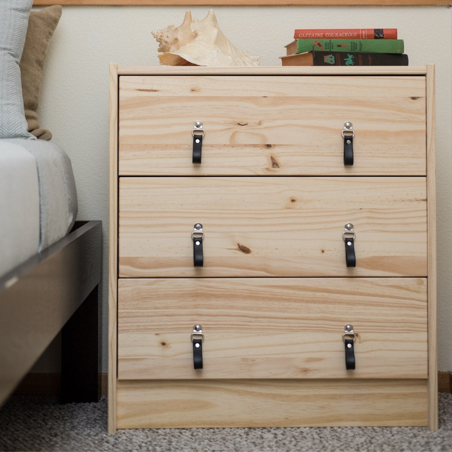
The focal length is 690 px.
At what distance from the camera does point (413, 209) appear in feet?
4.2 ft
Range to the green hardcover book at (345, 46) in feet?
4.4 ft
Does the red hardcover book at (347, 34) fall at a range of less than 8.6 ft from the camera? Write 1 for yes and 0 for no.
1
